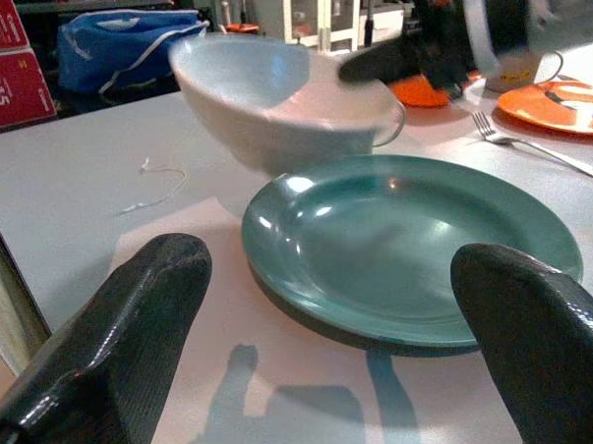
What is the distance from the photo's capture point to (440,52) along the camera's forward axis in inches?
10.04

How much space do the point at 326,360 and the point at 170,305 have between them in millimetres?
164

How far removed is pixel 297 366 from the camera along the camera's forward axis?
0.725 ft

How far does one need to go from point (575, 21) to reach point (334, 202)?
0.19 m

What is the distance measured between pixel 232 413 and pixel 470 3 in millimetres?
268

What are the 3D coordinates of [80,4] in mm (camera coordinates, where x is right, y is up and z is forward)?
(-438, 442, 801)

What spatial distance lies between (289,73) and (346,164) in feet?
0.35

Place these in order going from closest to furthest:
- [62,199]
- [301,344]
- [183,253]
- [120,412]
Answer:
[120,412] → [183,253] → [301,344] → [62,199]

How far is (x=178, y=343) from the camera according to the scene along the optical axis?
82 millimetres

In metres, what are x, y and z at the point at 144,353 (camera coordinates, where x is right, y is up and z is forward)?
(-0.026, -0.022, 0.067)

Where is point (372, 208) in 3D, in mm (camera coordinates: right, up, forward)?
(62, 11, 329)

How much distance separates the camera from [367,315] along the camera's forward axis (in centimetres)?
22.7

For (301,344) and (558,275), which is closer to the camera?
(558,275)

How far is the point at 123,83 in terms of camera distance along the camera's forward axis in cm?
78.2

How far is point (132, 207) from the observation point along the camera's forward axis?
379 mm

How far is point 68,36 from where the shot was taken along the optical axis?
2.397 feet

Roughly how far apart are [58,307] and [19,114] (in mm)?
523

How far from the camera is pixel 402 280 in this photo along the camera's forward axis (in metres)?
0.27

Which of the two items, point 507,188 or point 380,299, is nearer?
point 380,299

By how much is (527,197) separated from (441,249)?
7.7 centimetres

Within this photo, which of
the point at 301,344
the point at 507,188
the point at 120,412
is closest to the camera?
the point at 120,412

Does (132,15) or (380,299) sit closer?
(380,299)

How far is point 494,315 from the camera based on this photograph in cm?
8.2
